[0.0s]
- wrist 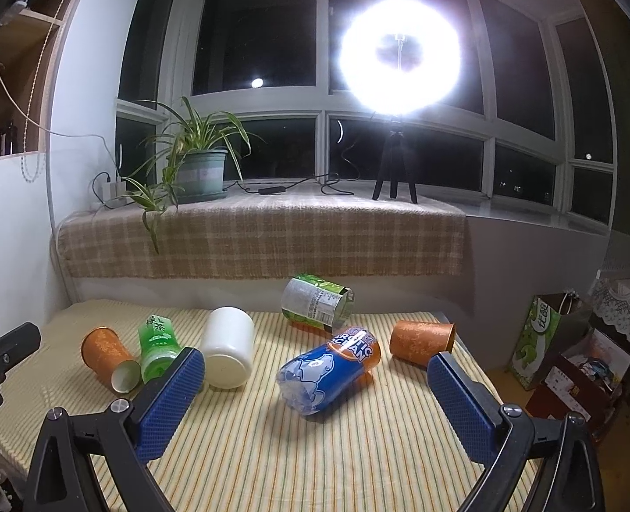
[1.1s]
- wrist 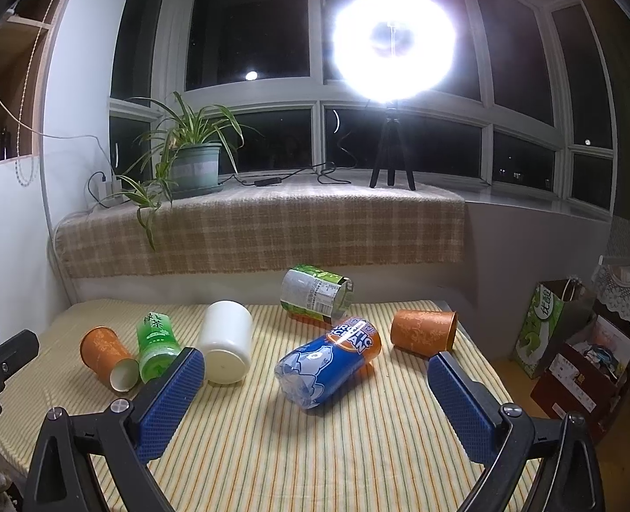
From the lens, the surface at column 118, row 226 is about four hundred thirty-nine millimetres away.
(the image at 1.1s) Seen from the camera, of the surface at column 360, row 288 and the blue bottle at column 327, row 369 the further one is the surface at column 360, row 288.
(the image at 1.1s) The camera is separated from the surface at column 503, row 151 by one thousand one hundred forty-five millimetres.
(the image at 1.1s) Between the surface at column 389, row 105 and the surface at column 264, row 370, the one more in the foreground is the surface at column 264, row 370.
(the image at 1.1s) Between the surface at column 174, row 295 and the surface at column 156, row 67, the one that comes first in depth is the surface at column 174, row 295.
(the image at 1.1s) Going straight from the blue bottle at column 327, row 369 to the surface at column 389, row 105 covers five hundred nineteen millimetres.
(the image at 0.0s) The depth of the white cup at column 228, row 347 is two hundred eighty-eight millimetres.
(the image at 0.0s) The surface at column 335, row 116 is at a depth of one thousand ninety-seven millimetres.
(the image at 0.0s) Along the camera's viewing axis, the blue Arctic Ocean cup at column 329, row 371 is two hundred sixty-eight millimetres out.
